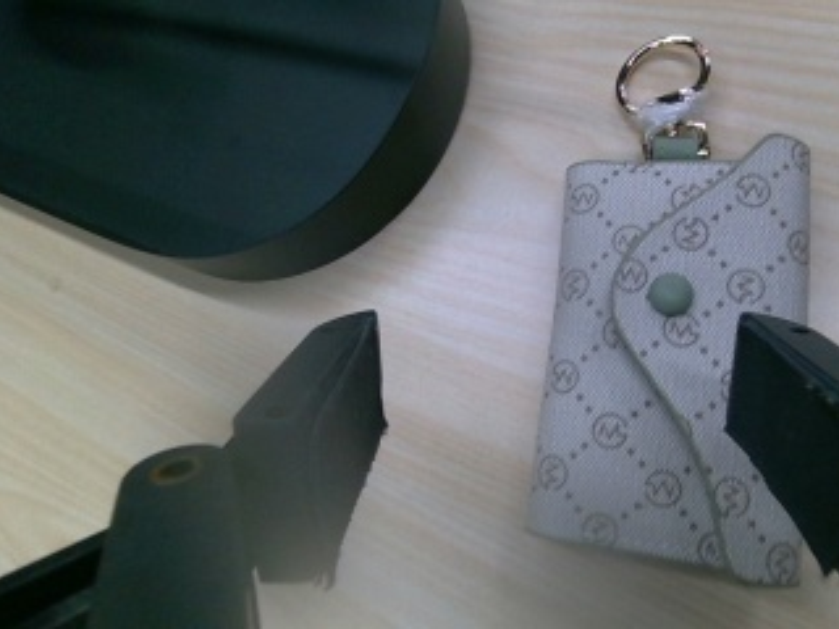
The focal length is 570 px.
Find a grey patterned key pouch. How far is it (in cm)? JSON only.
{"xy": [685, 226], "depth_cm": 14.0}
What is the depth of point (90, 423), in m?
0.206
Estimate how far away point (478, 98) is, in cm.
19.3
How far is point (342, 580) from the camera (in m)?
0.171
